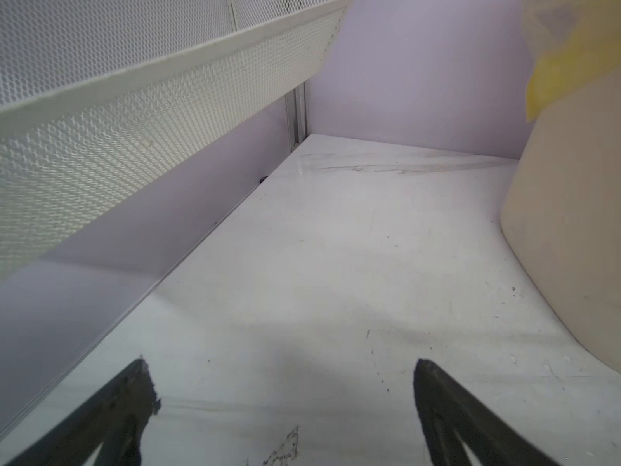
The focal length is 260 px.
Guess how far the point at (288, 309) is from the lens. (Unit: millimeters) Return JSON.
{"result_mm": 235}
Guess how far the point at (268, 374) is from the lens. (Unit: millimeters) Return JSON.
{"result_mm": 197}
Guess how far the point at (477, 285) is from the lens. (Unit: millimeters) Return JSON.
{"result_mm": 243}
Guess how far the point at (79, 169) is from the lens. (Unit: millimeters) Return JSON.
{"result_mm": 94}
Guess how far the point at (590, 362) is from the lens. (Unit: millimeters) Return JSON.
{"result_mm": 195}
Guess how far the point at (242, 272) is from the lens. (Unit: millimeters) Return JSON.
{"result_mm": 268}
